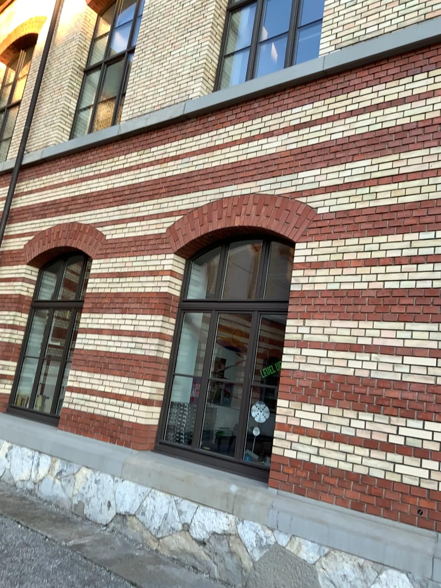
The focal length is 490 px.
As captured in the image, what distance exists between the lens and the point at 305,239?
4.84 metres

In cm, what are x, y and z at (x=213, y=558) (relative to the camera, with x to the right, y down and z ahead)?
(-6, 245, 442)

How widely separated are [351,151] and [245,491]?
3.38 metres

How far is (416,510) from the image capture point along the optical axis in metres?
3.63

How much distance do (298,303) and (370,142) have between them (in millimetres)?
1691

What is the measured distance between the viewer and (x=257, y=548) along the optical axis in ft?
13.8

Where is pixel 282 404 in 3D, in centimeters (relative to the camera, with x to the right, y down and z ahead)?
(58, 108, 452)

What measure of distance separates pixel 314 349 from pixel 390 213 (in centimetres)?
139

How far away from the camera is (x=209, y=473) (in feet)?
15.8

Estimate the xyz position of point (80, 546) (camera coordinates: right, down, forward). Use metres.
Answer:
(-1.30, 2.42, 4.56)

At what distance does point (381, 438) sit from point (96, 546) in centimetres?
283

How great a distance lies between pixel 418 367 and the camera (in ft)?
12.7

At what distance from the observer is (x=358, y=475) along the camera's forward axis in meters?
3.95

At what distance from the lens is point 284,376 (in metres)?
4.60

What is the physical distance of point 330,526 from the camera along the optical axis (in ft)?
12.8

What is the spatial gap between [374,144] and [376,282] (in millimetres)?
1376

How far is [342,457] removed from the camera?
13.4ft
